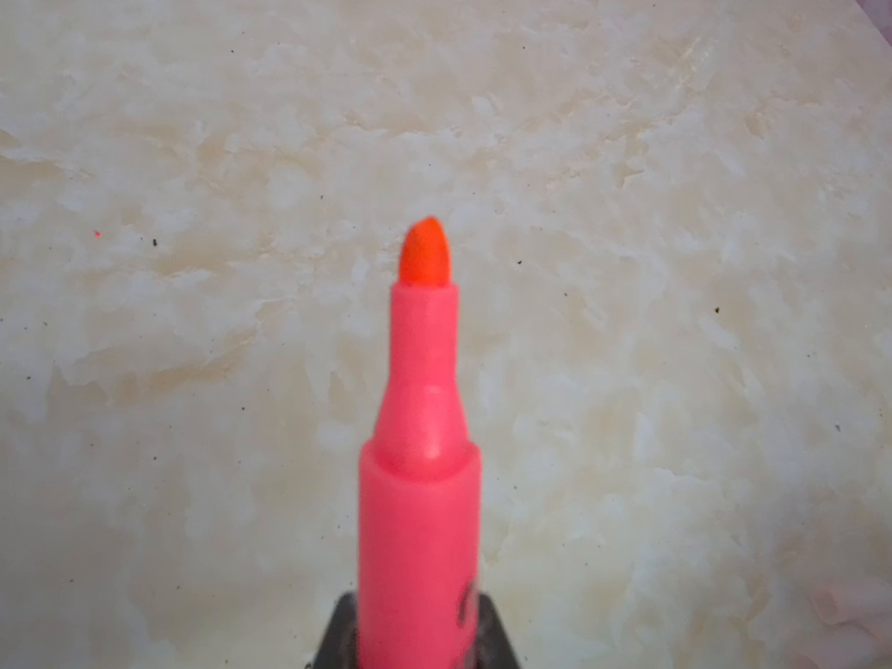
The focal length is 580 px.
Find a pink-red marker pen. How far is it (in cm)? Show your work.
Position in the image: (418, 461)
Edge pixels: (359, 516), (479, 517)
Span in pixels = sqrt((479 - 359)^2 + (517 - 516)^2) = 120 px
Physical span: about 1.4 cm
Distance from the camera = focal length * physical span / span in pixels = 580 * 1.4 / 120 = 6.8 cm
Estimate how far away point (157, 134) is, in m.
0.291
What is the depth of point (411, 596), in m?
0.064
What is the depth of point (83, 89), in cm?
29.2
